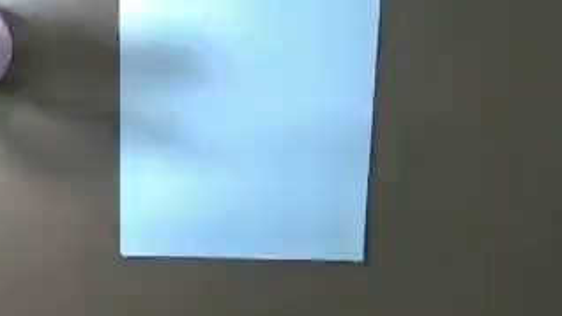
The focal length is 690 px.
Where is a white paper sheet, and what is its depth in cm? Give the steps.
Location: (251, 83)
Edge pixels: (120, 78), (375, 84)
Size in pixels = sqrt((375 - 120)^2 + (84 - 78)^2) = 255 px
True size: about 21.2 cm
Depth = focal length * true size / size in pixels = 690 * 21.2 / 255 = 57.4 cm
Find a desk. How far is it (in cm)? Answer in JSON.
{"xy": [550, 143], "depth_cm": 58.1}
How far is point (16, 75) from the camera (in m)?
0.571
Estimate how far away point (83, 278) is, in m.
0.608
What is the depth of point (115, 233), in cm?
60.0
